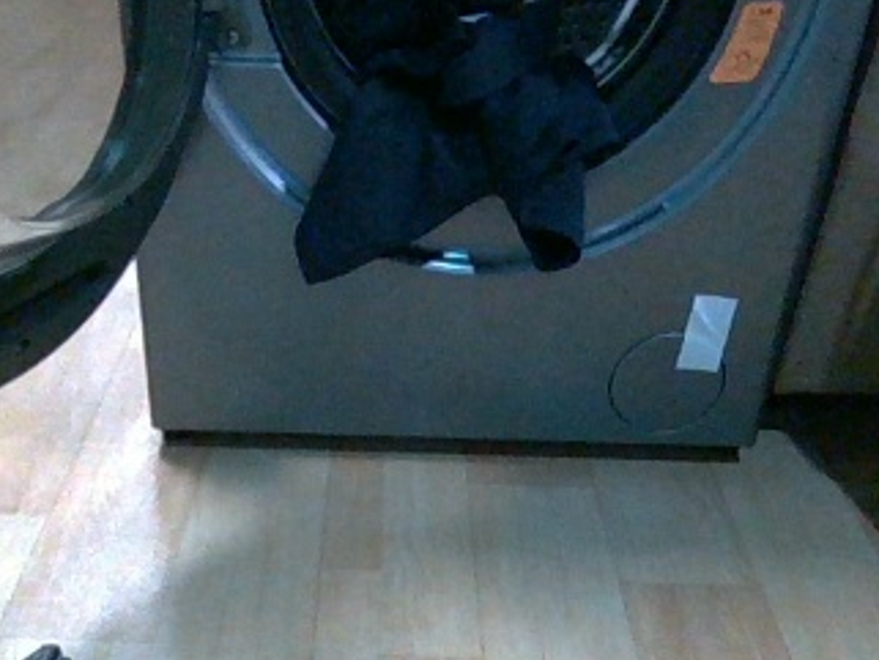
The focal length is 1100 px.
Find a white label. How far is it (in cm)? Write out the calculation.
Pixel: (713, 313)
Endpoints: (697, 372), (717, 298)
Apparent span = √((717 − 697)² + (372 − 298)²) = 77 px
Physical span ≈ 7.8 cm
Distance from the camera = focal length × physical span ÷ apparent span = 1100 × 7.8 ÷ 77 = 111.4 cm
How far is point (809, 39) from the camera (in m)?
0.90
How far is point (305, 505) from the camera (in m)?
1.06
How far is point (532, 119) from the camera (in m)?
0.88
